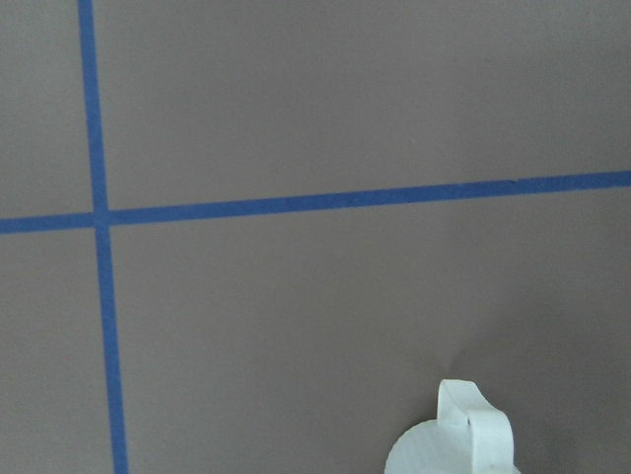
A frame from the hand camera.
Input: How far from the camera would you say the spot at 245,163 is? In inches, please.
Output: 11.6
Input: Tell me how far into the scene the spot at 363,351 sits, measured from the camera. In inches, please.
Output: 11.4
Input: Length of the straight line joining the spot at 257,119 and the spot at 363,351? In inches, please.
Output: 6.4
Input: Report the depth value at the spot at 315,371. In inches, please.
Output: 11.5
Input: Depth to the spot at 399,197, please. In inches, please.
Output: 11.4
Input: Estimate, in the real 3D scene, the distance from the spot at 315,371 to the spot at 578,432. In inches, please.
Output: 6.6
